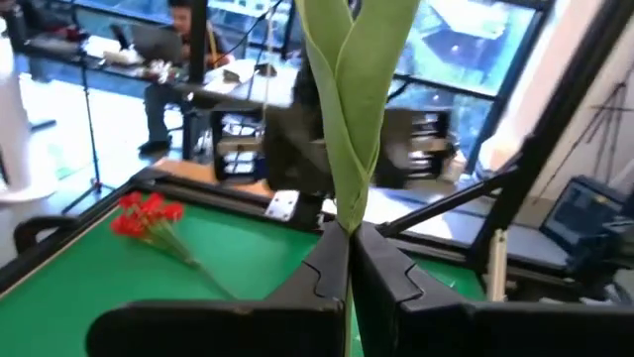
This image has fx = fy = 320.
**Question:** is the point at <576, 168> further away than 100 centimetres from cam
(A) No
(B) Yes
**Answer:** B

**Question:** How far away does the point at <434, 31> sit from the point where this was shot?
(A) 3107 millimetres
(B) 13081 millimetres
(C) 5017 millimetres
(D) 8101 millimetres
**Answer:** A

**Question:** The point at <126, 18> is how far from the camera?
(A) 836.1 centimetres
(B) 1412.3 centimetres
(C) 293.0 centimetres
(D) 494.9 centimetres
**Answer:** C

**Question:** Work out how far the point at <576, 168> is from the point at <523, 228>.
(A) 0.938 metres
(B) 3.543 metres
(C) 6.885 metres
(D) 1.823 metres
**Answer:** A

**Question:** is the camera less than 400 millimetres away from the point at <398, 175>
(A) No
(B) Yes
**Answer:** B

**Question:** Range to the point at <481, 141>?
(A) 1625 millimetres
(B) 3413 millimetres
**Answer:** B

